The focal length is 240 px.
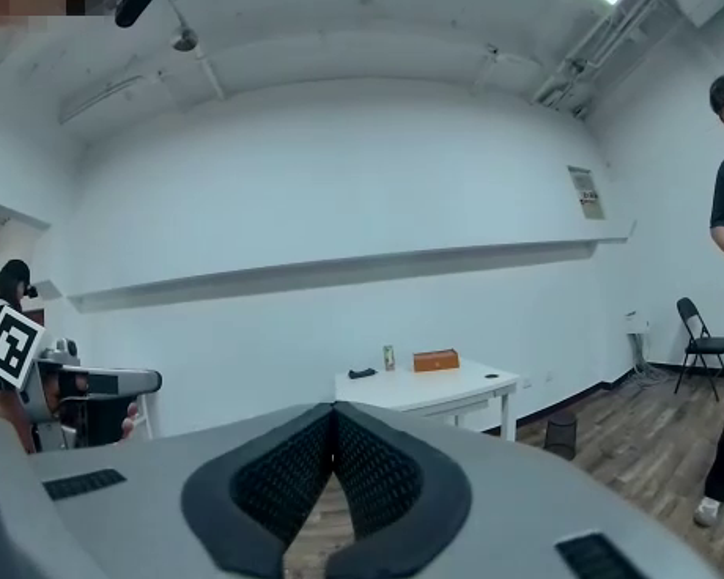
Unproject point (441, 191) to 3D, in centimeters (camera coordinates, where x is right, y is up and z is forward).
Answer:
(57.3, 69.4, 159.4)

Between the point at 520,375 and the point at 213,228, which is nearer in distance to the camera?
the point at 213,228

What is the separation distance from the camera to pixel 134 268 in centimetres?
128.5

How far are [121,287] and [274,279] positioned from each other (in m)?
1.206

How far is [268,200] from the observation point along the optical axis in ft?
4.751

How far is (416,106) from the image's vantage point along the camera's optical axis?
1671mm

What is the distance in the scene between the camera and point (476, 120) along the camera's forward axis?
1.726 metres

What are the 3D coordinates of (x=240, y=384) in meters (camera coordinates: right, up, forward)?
(-0.825, -0.661, 1.442)

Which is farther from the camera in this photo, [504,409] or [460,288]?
[460,288]

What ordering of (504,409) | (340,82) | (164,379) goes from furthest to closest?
1. (340,82)
2. (164,379)
3. (504,409)

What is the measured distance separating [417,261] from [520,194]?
1049mm

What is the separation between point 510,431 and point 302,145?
6.891ft

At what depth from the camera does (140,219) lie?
4.347 ft

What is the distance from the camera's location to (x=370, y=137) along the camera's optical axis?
1584 mm

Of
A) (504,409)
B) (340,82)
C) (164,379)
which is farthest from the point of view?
(340,82)

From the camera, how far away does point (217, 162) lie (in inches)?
56.58

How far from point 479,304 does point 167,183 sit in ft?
8.309

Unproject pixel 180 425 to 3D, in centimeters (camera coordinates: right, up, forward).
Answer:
(-133.9, -104.2, 134.7)

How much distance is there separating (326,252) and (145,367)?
5.436ft

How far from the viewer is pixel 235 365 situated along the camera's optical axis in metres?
1.450

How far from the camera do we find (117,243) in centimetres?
128.3

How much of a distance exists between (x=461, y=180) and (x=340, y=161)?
2.949 ft
